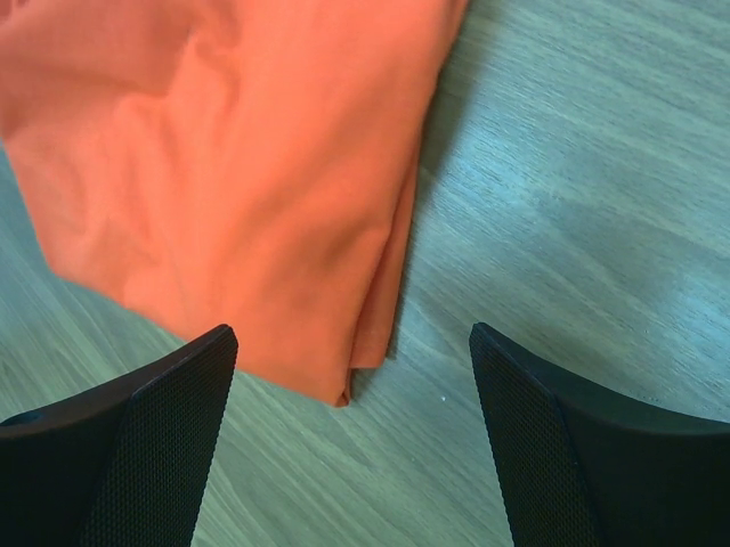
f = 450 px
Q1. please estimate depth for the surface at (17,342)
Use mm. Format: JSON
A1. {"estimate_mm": 376}

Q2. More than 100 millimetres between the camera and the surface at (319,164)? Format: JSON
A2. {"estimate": true}

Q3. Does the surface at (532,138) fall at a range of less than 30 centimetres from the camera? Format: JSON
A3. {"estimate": true}

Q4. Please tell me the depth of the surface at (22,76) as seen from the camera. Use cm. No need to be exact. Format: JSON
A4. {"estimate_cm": 26}

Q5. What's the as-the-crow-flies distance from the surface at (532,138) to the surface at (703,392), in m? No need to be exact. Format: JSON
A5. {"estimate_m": 0.11}

